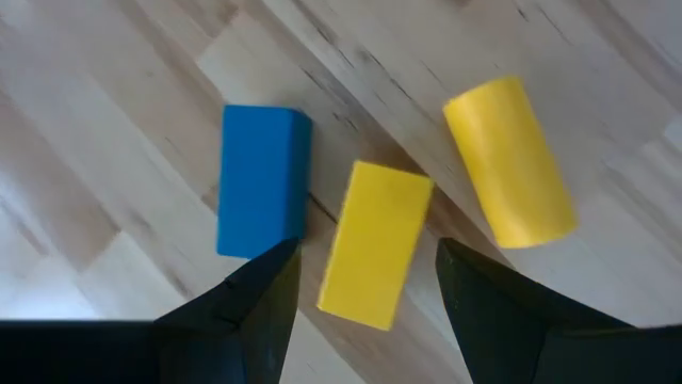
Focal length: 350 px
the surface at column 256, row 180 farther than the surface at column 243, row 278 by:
5.8 centimetres
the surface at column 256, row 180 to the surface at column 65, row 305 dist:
14.4 centimetres
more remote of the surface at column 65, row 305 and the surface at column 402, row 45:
the surface at column 65, row 305
